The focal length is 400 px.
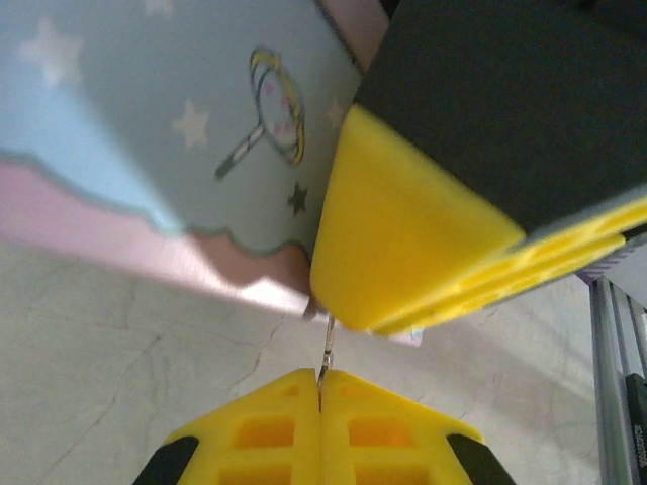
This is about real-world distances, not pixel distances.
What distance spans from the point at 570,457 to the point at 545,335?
0.412ft

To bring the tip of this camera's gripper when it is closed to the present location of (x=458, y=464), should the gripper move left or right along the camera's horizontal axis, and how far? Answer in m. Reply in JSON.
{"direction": "right", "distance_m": 0.019}

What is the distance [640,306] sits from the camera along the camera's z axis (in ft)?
1.87

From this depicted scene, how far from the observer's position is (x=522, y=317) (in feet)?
1.28

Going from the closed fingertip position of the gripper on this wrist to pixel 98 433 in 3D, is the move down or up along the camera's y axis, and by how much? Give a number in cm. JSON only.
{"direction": "down", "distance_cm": 4.4}

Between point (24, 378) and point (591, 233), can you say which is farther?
point (24, 378)

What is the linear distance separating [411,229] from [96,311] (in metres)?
0.18

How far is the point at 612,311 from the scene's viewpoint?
1.683 ft

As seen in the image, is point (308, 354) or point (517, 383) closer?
point (308, 354)

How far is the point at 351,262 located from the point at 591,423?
14.40 inches

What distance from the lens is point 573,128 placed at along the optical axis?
55 millimetres

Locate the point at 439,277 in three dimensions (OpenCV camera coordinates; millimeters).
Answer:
(20, 6, 66)

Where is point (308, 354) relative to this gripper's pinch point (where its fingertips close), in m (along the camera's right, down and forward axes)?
(-0.006, 0.032, 0.148)

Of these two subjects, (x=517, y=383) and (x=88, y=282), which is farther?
(x=517, y=383)

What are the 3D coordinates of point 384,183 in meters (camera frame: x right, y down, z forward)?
(0.011, -0.010, 0.065)

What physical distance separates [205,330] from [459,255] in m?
0.18

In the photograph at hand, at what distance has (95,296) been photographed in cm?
20.1

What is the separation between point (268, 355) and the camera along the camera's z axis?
0.23 meters

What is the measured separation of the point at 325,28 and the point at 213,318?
0.584ft

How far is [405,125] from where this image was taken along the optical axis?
2.42 inches

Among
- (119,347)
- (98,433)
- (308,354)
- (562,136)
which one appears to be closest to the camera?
(562,136)

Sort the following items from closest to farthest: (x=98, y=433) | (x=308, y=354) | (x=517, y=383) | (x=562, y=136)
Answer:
(x=562, y=136)
(x=98, y=433)
(x=308, y=354)
(x=517, y=383)

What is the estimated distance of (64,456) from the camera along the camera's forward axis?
15.3cm

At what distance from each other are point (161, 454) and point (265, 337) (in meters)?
0.17

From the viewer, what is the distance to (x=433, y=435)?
0.207ft

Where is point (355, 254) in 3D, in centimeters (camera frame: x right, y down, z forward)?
(0.7, 0.2, 7.7)

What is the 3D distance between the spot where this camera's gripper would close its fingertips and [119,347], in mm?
138
